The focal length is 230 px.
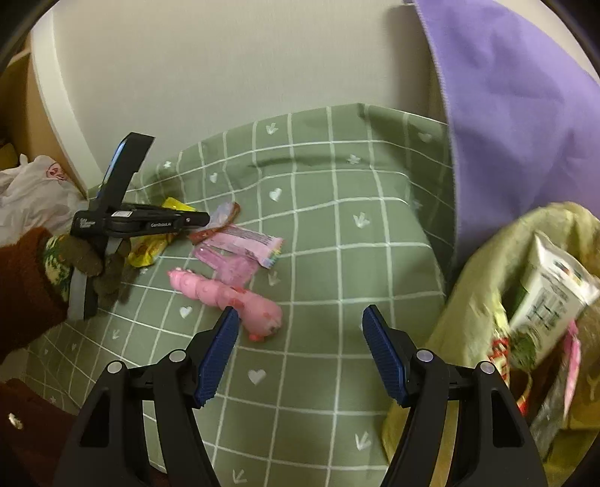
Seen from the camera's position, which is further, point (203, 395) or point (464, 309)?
point (464, 309)

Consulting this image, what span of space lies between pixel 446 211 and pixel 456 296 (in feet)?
0.44

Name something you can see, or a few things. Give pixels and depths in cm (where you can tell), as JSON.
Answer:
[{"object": "carton", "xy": [551, 296]}, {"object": "white plastic bag", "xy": [34, 195]}, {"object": "pink caterpillar toy", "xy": [229, 296], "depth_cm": 19.7}, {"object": "purple cloth", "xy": [506, 94]}, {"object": "yellow-green trash bag", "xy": [488, 300], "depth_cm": 8.5}]

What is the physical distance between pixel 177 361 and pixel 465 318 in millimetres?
128

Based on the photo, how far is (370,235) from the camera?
21.1 cm

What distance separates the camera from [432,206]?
24.1cm

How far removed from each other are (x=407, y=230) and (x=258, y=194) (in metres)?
0.18

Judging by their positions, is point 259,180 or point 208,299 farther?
point 259,180

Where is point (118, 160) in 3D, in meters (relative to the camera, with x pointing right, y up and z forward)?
(-0.168, 0.085, 0.154)

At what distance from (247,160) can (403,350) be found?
0.883 ft

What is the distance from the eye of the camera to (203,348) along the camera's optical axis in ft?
0.26

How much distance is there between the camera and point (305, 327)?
20.0 centimetres

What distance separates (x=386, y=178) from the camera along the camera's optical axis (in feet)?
0.78

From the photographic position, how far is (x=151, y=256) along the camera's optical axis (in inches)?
10.66

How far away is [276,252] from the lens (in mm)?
245

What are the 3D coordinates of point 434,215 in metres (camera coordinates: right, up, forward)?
(0.162, 0.044, 0.244)

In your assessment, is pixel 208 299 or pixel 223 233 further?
pixel 223 233

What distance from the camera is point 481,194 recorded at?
162mm
